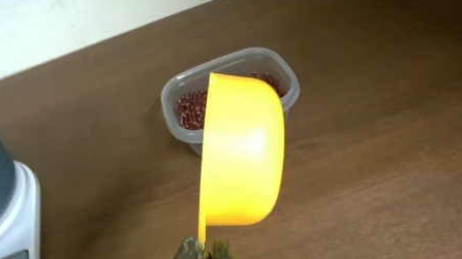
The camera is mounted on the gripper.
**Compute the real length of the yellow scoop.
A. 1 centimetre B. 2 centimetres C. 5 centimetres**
C

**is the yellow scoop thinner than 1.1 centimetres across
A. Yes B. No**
B

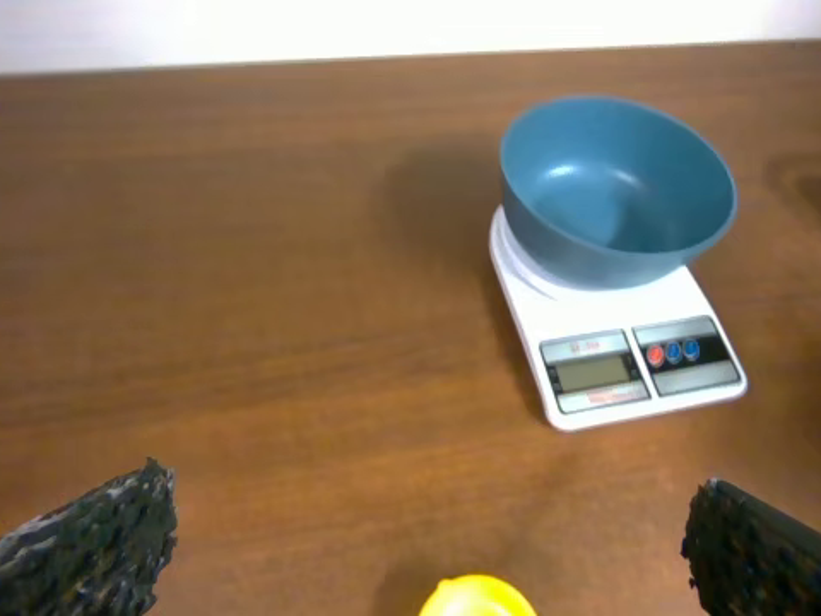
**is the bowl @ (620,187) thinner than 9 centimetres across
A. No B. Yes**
A

